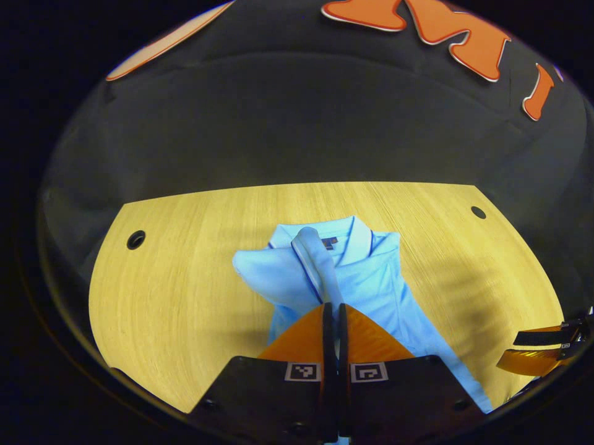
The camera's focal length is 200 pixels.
[request] What's the depth to the light blue polo shirt located at x=373, y=278 in mm?
[reply] 261 millimetres
[request] Does the spot at pixel x=447, y=141 lie beyond 560 millimetres of the camera?
[reply] No
[request] i need the depth for the wooden table located at x=187, y=296
(in mm)
[reply] 255 millimetres
[request] Which of these two is further from the camera: the spot at pixel x=447, y=125, the spot at pixel x=275, y=327?
[reply] The spot at pixel x=447, y=125
